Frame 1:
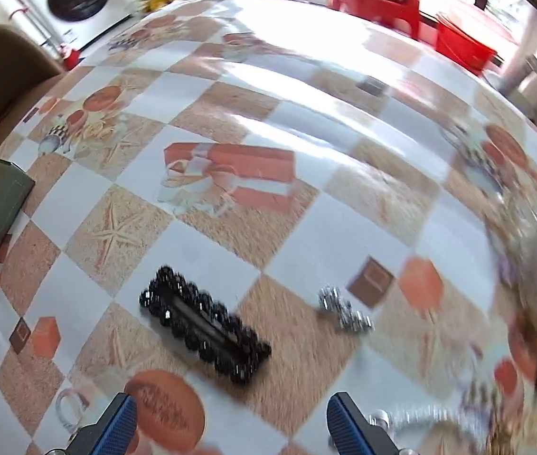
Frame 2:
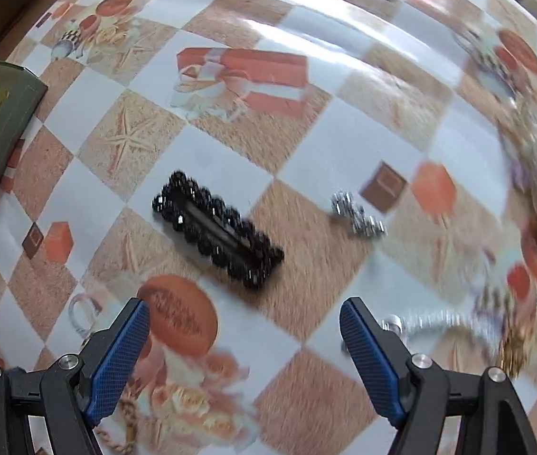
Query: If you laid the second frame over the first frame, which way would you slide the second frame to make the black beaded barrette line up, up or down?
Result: down
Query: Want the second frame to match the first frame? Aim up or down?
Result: up
